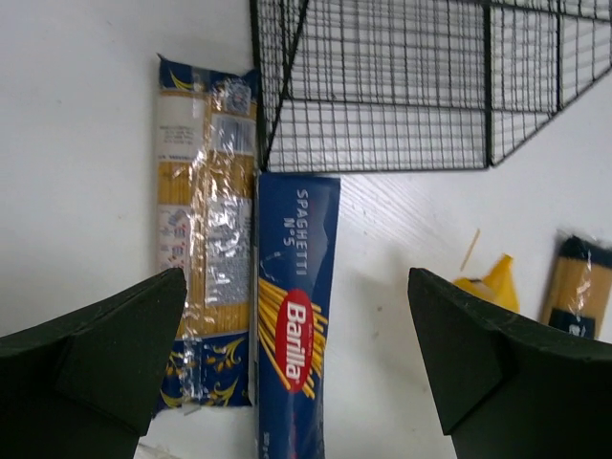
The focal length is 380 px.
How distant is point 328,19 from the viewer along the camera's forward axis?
1.123ft

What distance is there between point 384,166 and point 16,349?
338 mm

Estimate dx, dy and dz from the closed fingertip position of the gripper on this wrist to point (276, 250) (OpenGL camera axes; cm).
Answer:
(-2.0, 0.4, -15.3)

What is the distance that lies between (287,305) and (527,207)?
311 mm

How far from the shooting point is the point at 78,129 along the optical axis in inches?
11.24

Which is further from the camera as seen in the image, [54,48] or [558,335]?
[54,48]

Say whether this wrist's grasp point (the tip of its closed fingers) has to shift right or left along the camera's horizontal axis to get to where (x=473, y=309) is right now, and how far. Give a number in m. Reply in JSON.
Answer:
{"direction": "right", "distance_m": 0.049}

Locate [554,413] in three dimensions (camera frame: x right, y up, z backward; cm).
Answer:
(4.1, -3.0, -6.2)

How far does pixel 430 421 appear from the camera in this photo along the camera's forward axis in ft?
1.33

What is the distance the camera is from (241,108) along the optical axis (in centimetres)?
30.2

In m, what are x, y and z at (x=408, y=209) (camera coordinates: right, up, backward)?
(0.102, 0.025, -0.381)

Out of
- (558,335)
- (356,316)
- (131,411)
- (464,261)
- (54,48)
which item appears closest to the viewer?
(558,335)

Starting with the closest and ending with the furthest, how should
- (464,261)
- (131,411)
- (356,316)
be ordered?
1. (131,411)
2. (356,316)
3. (464,261)

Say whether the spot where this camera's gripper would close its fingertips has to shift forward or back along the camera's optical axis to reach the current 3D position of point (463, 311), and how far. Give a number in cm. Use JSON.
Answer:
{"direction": "back", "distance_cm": 5.2}

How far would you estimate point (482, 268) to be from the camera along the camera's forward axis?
41.4cm

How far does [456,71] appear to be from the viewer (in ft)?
1.27

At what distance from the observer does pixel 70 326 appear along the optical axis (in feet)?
0.29

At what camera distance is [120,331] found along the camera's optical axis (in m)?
0.10

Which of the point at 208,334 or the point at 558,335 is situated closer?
the point at 558,335

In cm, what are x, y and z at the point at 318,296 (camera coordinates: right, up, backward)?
(0.9, -5.2, -31.3)

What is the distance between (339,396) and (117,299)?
31.0cm

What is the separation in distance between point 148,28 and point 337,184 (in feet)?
0.64

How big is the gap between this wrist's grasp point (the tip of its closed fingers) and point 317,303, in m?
0.17

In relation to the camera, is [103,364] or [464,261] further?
[464,261]

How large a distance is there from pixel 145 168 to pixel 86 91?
7.1cm

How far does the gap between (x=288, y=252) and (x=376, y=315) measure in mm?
130

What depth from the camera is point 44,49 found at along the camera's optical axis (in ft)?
0.90
